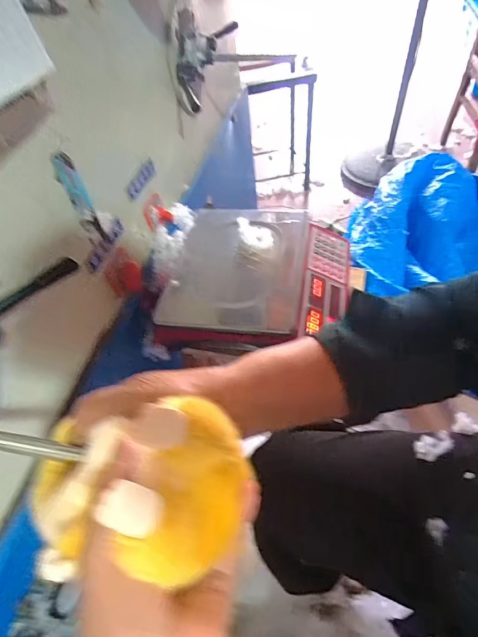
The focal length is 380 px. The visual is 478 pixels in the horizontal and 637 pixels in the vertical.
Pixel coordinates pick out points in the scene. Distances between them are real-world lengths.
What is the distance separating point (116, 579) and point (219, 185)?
1370 mm

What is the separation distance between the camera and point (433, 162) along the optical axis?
1.35 m

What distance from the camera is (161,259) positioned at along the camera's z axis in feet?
2.18

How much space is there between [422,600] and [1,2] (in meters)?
0.69

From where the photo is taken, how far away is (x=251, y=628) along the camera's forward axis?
0.64m

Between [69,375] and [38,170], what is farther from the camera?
[69,375]

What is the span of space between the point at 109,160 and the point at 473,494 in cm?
61.8

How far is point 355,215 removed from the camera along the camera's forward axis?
1333 millimetres

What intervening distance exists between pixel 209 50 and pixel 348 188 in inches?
42.30

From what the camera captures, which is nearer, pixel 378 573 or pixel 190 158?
pixel 378 573

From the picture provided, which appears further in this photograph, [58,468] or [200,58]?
[200,58]

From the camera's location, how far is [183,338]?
0.63 meters

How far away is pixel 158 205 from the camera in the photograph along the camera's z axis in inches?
26.97

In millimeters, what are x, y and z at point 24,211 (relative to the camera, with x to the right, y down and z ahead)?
(-228, -115, 415)

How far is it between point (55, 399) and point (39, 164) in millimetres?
279

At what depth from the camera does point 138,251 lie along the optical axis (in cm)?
62.7

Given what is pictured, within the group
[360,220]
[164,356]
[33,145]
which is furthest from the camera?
[360,220]

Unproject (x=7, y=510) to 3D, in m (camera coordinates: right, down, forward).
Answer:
(-0.252, 0.210, 0.434)

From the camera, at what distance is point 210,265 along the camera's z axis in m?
0.75

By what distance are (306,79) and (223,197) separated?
1.672ft

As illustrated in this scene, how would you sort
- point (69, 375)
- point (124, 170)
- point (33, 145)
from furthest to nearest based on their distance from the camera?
point (124, 170) → point (69, 375) → point (33, 145)

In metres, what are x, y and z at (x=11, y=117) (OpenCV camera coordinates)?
(-0.224, -0.200, 0.383)

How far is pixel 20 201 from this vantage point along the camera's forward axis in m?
0.41
